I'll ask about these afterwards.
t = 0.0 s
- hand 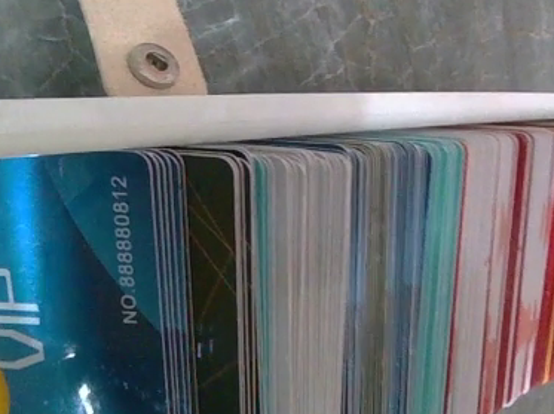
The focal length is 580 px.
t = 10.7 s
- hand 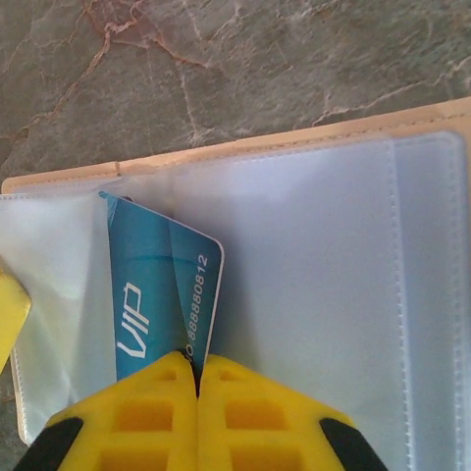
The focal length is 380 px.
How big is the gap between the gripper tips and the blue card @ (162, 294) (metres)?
about 0.022 m

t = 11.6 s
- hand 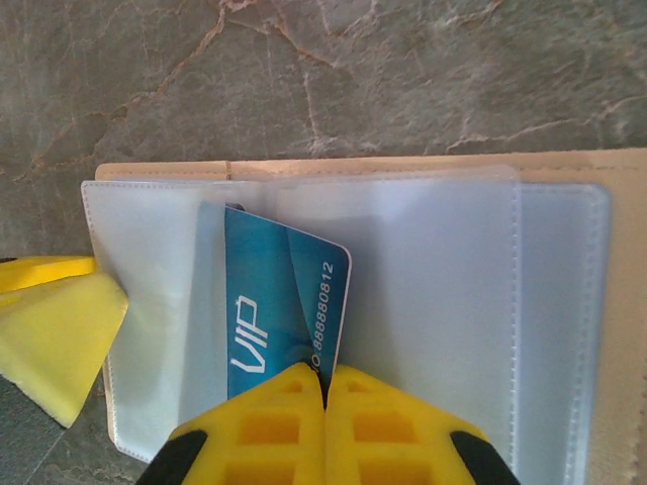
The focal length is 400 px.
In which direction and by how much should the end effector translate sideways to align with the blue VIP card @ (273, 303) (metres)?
left: 0.013 m

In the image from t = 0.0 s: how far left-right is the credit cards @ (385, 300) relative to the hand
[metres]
right: 0.018 m

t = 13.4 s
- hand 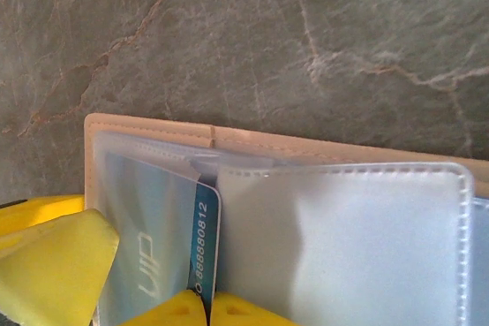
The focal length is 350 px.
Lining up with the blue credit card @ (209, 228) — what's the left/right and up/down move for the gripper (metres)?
left: 0.001 m, up: 0.024 m

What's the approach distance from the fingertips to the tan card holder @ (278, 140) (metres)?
about 0.014 m

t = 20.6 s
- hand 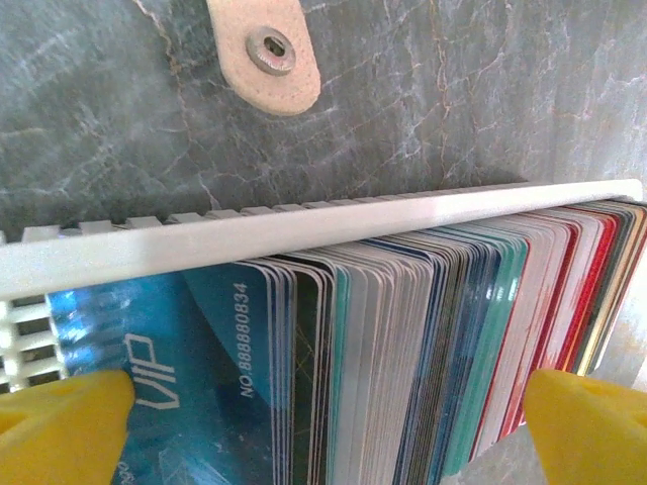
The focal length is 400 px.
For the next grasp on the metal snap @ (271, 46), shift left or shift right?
left

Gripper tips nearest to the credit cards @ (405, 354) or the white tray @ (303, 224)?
the credit cards

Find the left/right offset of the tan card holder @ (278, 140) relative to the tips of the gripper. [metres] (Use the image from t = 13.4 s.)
right: 0.017 m

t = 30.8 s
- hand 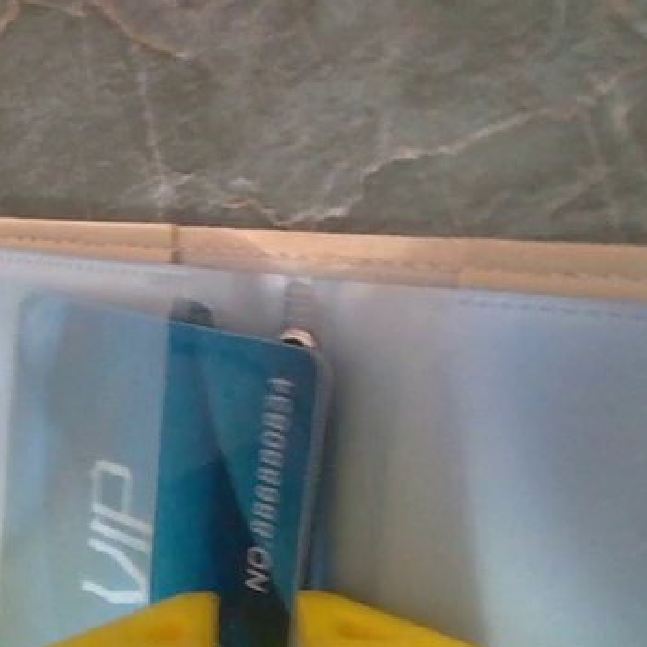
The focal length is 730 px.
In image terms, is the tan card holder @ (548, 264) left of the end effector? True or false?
false

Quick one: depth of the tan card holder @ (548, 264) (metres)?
about 0.080 m

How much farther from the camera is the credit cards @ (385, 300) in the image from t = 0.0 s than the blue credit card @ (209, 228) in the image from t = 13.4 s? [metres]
0.042 m

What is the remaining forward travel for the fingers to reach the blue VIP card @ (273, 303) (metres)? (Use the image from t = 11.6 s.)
about 0.010 m

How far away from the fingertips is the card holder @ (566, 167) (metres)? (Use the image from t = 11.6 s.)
about 0.069 m

